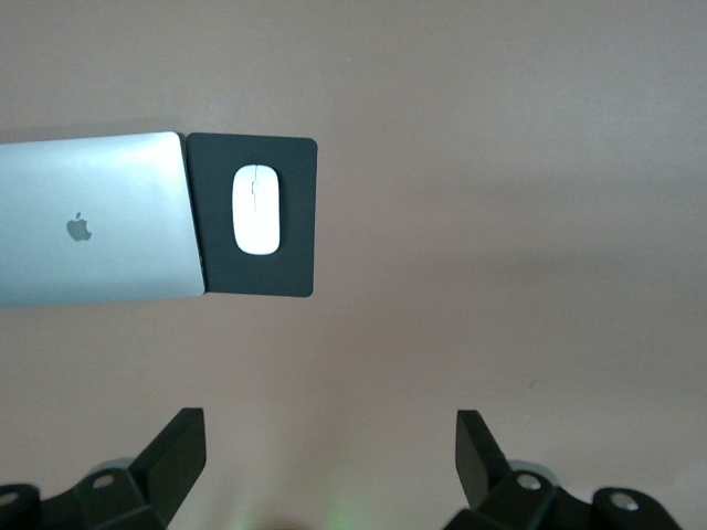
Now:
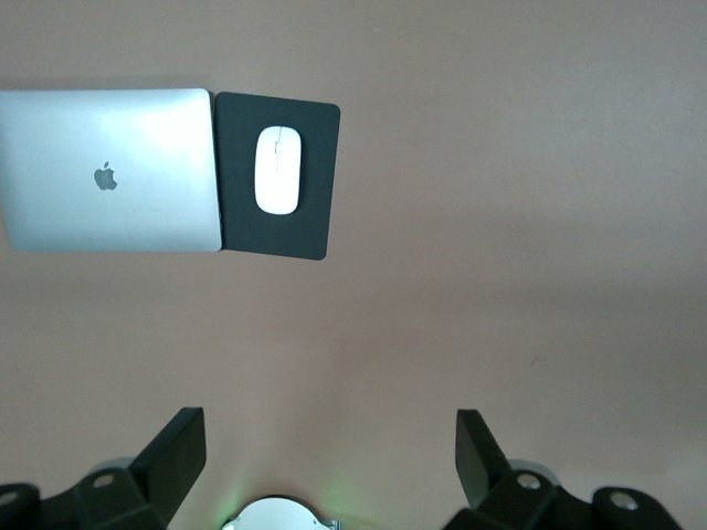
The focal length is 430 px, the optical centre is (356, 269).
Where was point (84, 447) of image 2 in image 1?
hidden
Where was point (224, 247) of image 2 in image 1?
[208, 291]
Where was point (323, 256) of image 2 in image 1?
[310, 292]
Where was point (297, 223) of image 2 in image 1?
[281, 261]
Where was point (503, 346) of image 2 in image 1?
[500, 370]
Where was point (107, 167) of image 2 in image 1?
[80, 217]
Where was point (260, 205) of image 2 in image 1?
[241, 247]
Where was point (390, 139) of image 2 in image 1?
[370, 170]
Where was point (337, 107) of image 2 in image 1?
[313, 141]
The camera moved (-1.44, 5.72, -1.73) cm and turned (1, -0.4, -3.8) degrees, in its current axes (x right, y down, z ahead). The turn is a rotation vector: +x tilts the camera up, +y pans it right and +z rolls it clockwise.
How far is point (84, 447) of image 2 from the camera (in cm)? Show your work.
In image 1: hidden, so can't triangulate
Depth by eye ≈ 68.5 cm
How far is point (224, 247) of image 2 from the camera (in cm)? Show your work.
In image 1: (208, 291)
Lens distortion: small
Without the rotation = (208, 291) rotated by (-1, 0.4, 3.8) degrees = (210, 289)
Parallax in y = 289 - 247 = 42 px
Pixels from centre = 289 - 269 = 20 px
Depth = (focal length · move down - pixels from centre · move ahead) / parallax = (430 · 5.72 - 20 · (-1.73)) / 42 = (2459.6 - (-34.6)) / 42 = 2494.2 / 42 = 59.4 cm
